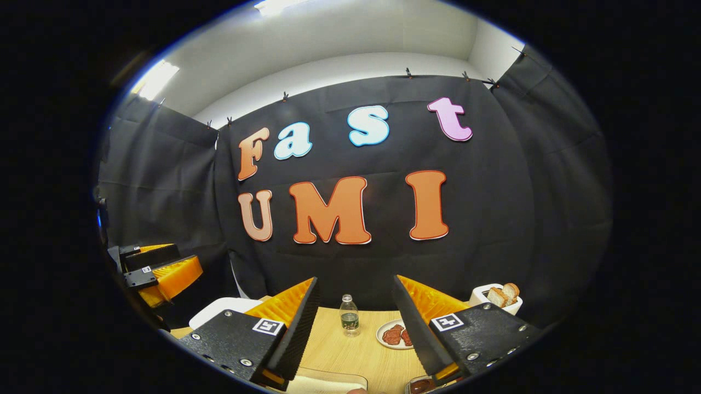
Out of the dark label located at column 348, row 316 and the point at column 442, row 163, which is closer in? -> The dark label located at column 348, row 316.
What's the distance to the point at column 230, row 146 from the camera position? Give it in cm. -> 101.5 cm.
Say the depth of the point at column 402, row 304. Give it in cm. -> 10.8 cm.
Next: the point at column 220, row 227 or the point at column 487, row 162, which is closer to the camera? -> The point at column 487, row 162.
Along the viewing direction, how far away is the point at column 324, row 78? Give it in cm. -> 95.9 cm.
